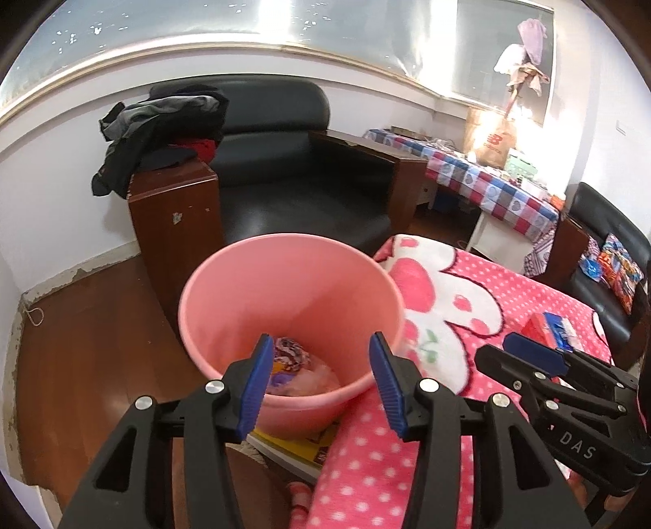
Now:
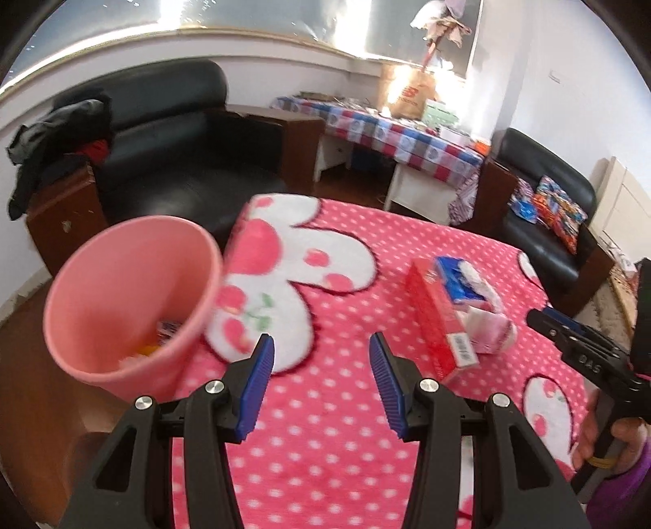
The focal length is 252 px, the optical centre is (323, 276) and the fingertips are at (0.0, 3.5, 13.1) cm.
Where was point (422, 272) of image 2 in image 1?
[540, 325]
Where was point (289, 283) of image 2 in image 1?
[446, 322]
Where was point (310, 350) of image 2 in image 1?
[468, 382]
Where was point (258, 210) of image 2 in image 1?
[405, 249]
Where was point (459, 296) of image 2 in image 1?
[559, 347]
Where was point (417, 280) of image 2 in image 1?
[534, 332]
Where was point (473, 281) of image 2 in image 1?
[571, 335]
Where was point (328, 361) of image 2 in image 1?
[481, 392]
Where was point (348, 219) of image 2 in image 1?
[477, 270]
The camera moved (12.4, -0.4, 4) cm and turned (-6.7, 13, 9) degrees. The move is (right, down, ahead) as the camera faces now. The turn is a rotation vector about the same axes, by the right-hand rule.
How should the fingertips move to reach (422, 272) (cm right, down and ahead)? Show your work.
Match in image 1: (540, 325)
Lens distortion: too large to triangulate
Depth: about 25.7 cm
Right of the camera: about 10.7 cm
Down from the camera: about -0.4 cm
From the fingertips = (right, down, depth) - fingertips = (10.7, -0.4, 25.7) - (0.0, 3.5, 13.1) = (10.7, -3.9, 12.6) cm
Is that point where the fingertips would close? no
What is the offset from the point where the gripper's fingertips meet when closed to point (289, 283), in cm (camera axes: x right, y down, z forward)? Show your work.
Match in image 1: (446, 322)
Lens distortion: too large to triangulate
Depth: about 26.7 cm
Right of the camera = (x - centre x) * depth / focal length = (289 - 323) * 26.7 / 252 = -3.6 cm
Down from the camera = (y - centre y) * depth / focal length = (283 - 276) * 26.7 / 252 = 0.7 cm
From the fingertips = (right, down, depth) - fingertips = (-3.6, 0.7, 26.7) - (0.0, 3.5, 13.1) = (-3.6, -2.8, 13.6) cm
Is that point where the fingertips would close? no
